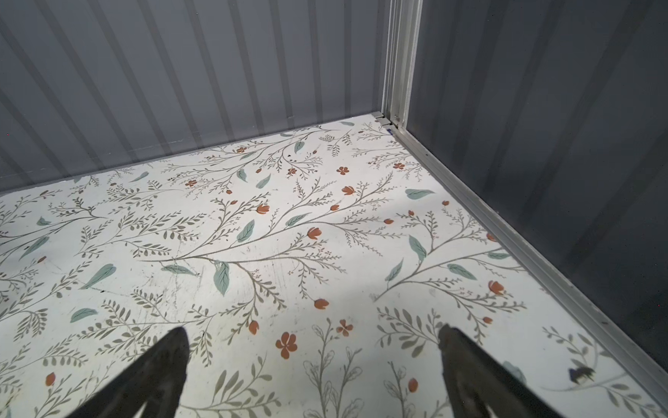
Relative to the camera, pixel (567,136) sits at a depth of 23.6 centimeters.
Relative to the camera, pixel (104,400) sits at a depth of 6.4 centimeters.
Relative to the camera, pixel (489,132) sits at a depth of 31.4 centimeters.
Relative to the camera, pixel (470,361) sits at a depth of 8.9 centimeters.
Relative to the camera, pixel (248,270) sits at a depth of 24.4 centimeters.
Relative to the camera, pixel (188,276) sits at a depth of 24.2 centimeters.
